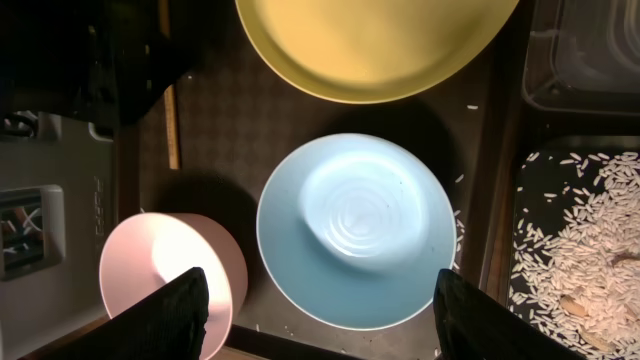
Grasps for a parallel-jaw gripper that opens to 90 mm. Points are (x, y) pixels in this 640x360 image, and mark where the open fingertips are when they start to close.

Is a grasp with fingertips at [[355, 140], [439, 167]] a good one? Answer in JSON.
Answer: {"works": false, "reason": "finger_hits_object"}

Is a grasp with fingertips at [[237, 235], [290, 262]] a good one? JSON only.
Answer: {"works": false, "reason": "finger_hits_object"}

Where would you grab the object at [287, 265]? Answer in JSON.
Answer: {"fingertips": [[252, 217], [323, 243]]}

